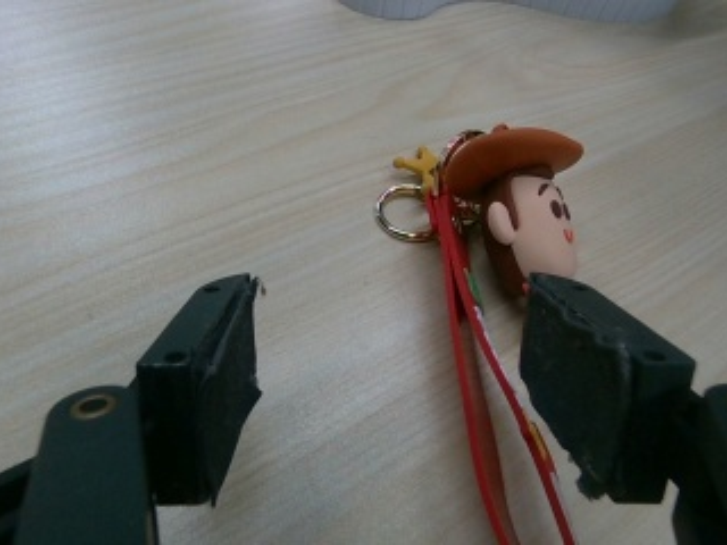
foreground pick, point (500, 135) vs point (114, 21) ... point (500, 135)
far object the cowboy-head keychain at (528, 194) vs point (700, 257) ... point (700, 257)
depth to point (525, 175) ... 0.135 metres
